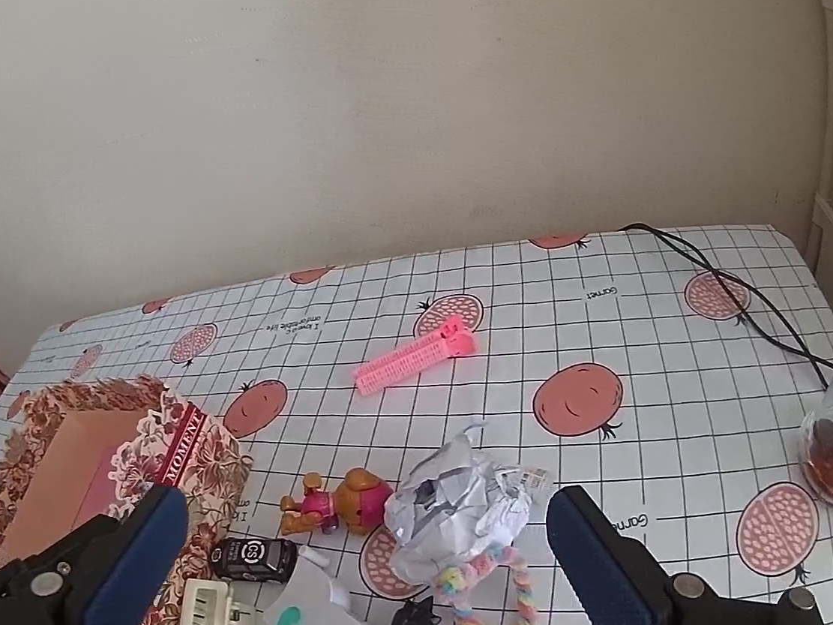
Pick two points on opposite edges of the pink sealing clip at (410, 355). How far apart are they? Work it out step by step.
Actual size ≈ 10.4 cm
Endpoints: (354, 378), (471, 331)
Size in pixels = √((471 − 354)² + (378 − 331)²) = 126 px
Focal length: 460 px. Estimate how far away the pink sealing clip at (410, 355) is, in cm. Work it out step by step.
Distance from the camera = focal length × actual size ÷ size in pixels = 460 × 10.4 ÷ 126 = 38.0 cm
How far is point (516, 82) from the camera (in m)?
0.384
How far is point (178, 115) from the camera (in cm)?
49.5
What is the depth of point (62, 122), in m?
0.521
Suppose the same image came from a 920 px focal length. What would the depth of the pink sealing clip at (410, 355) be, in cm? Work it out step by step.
Distance from the camera = focal length × actual size ÷ size in pixels = 920 × 10.4 ÷ 126 = 75.9 cm
